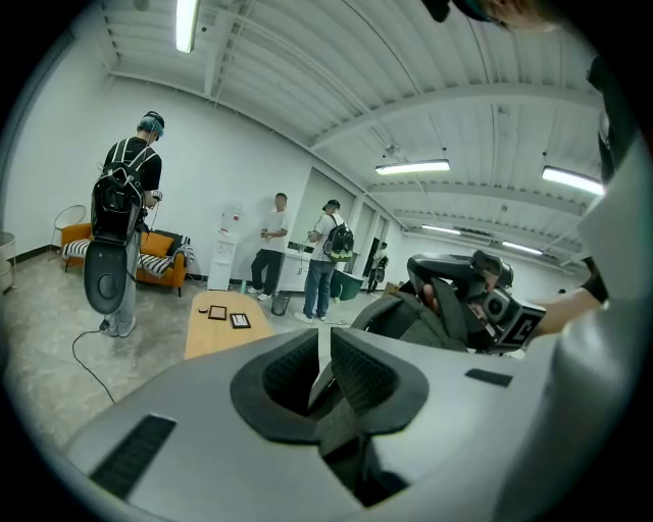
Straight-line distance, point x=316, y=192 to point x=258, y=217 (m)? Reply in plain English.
Point x=316, y=192 and point x=258, y=217 are 1.31 m apart.
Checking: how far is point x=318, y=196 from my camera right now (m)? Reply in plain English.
In this image, the depth of point x=318, y=196 is roughly 3.03 m.
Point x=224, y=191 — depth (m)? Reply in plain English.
Relative to the camera, point x=224, y=191 sits at a depth of 1.90 m.
